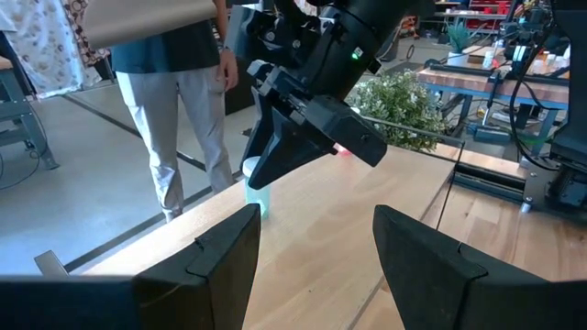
gripper tip distance to the pale blue-green medicine bottle = 17.1 centimeters
left/right shift for the white cap at 249,164 = Left by 5.2 centimeters
forward reach from the jaw tips to the white cap at 249,164 = 15.7 centimeters
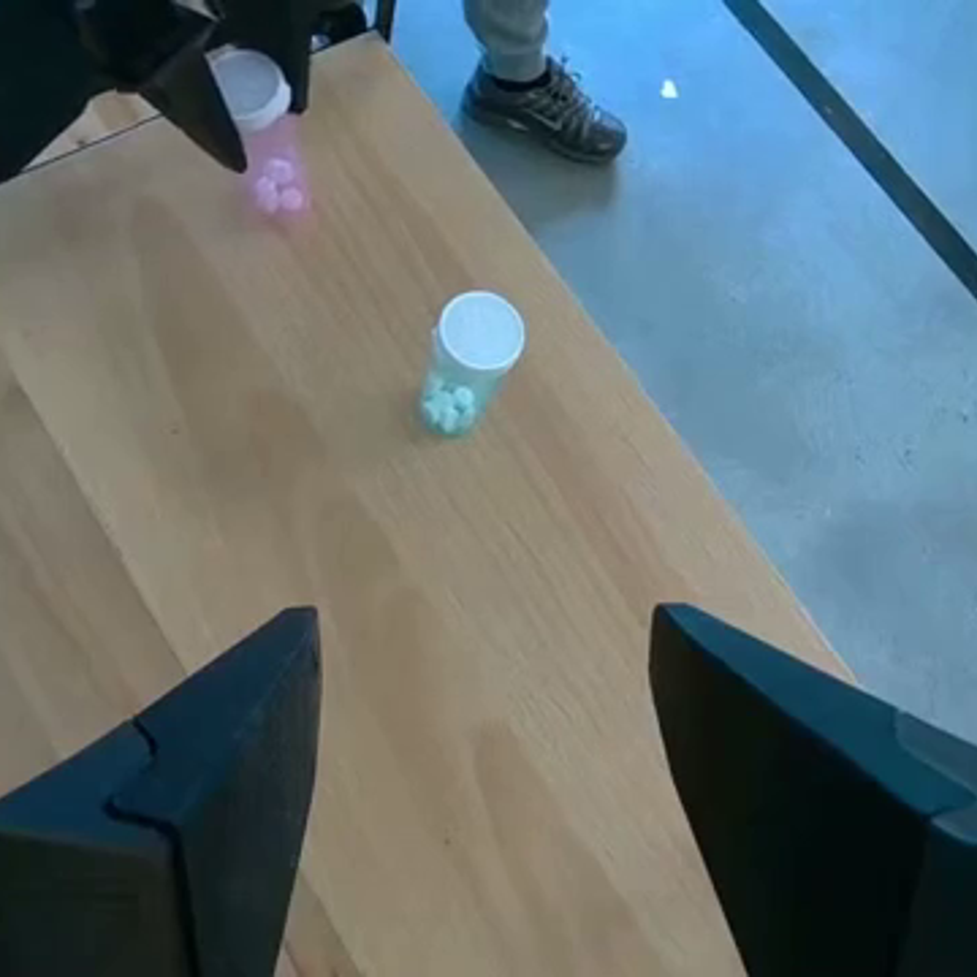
gripper tip distance to the pink bottle = 26.6 centimeters
forward reach from the jaw tips to the white cap at 481,329 = 17.0 centimeters
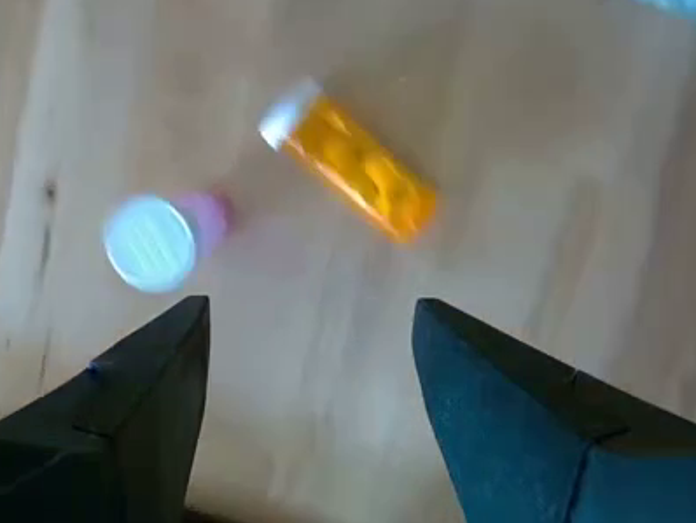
gripper tip distance to the white cap at 149,237 = 7.1 centimeters
forward reach from the jaw tips to the small orange white-capped medicine bottle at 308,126 = 10.2 centimeters
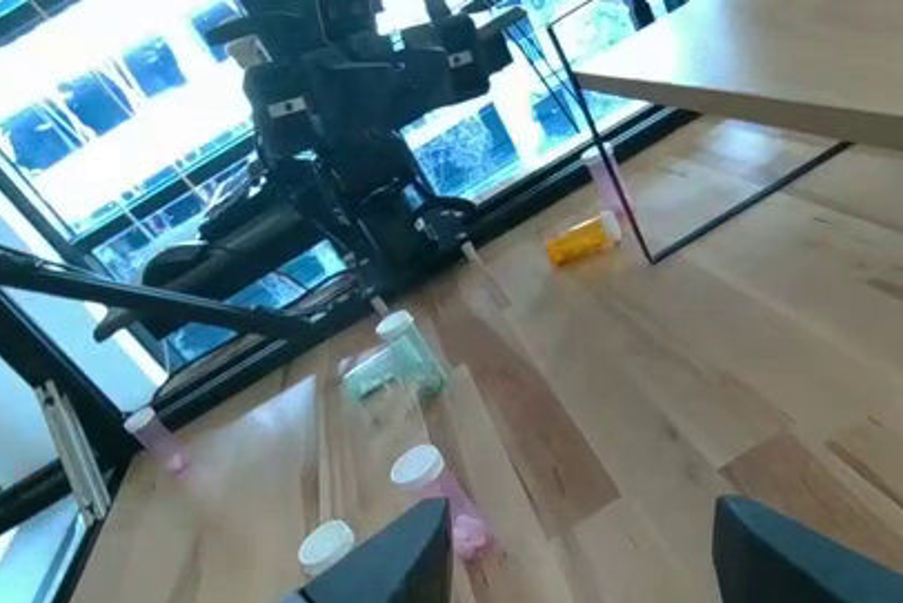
gripper tip distance to the pink bottle at 419,475 = 24.3 centimeters
